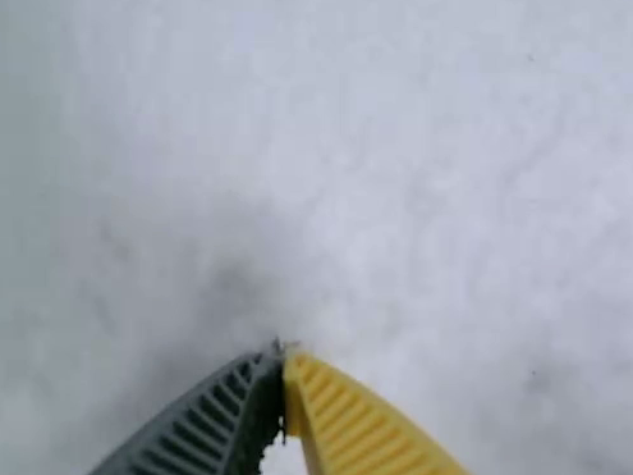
Q1. Would the spot at (345, 156) be more than 80 millimeters from the camera in this shot? Write 1 for yes and 0 for no.
A1. 1

Q2. So how far away from us is the spot at (367, 240) in this picture?
A2. 141 millimeters

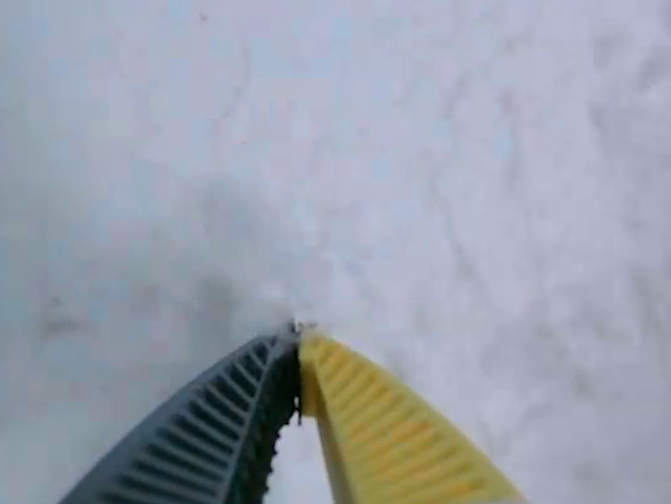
Q3. Would the spot at (455, 500) be more than 40 millimeters from the camera in this shot? Write 1 for yes and 0 for no.
A3. 1

Q4. So how far away from us is the spot at (564, 409) in this picture?
A4. 151 millimeters

